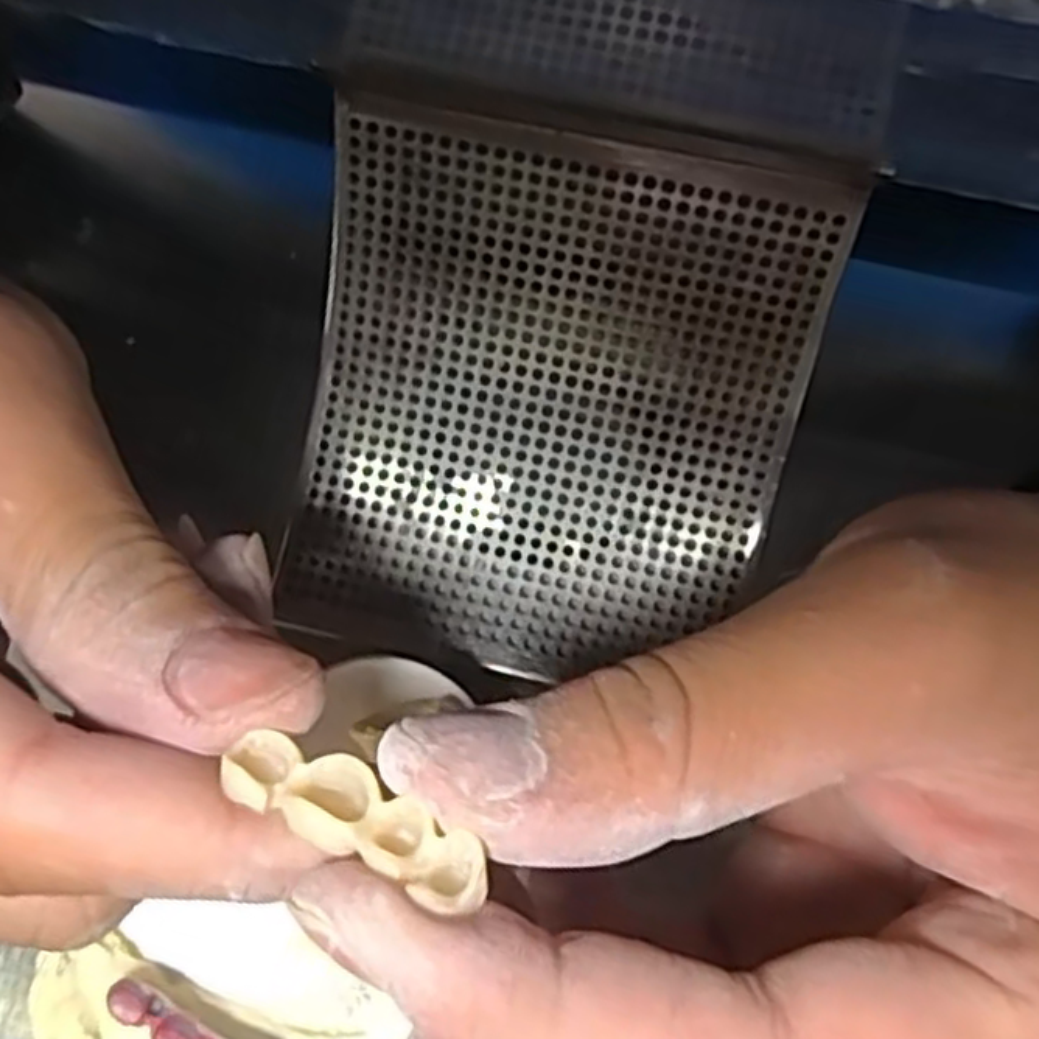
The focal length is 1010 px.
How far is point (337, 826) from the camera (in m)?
0.11
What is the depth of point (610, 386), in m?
0.20
